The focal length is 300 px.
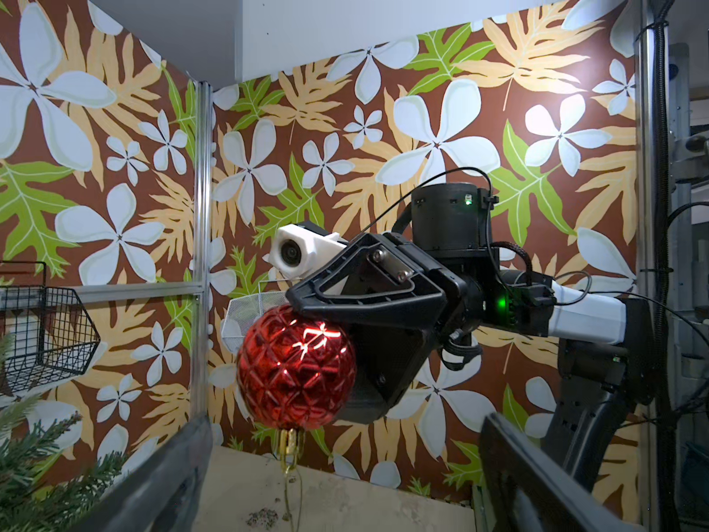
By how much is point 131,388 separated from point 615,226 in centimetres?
106.6

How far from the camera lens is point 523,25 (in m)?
0.61

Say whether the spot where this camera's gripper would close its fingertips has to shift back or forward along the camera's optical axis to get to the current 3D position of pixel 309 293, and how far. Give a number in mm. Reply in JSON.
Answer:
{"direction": "forward", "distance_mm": 47}

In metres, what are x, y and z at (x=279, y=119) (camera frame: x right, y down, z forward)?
(-0.201, -0.368, 0.791)

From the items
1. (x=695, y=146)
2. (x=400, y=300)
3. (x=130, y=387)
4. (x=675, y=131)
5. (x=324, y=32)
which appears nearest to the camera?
(x=400, y=300)

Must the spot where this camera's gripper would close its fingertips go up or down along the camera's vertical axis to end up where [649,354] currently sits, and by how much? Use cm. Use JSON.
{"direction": "down", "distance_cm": 4.9}

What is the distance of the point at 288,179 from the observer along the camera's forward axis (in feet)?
2.56

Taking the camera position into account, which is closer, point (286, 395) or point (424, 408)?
point (286, 395)

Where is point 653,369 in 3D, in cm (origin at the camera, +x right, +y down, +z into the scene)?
(35.9, 11.6, 36.8)

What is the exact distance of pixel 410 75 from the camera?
2.227ft

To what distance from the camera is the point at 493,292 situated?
267 mm

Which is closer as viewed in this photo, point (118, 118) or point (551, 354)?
point (551, 354)

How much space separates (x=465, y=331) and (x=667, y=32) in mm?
661

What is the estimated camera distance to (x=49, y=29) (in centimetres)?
52.0

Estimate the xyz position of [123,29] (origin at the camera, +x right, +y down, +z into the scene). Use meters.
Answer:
(-0.516, -0.495, 0.646)

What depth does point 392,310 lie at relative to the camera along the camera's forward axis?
5.81 inches

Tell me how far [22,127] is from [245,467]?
2.465ft

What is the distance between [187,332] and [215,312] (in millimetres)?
87

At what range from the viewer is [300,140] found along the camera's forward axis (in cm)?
76.8

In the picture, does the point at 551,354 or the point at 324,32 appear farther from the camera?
the point at 324,32

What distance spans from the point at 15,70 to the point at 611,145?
1.05 metres

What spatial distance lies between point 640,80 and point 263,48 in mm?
858

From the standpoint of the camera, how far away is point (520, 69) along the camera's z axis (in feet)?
2.01

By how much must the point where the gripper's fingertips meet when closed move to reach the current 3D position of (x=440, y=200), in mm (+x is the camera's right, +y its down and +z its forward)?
(73, -100, 150)

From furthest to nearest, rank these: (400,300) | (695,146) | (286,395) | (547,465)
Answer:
(695,146)
(400,300)
(286,395)
(547,465)

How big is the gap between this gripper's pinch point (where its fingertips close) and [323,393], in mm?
31

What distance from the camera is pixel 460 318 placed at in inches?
7.53
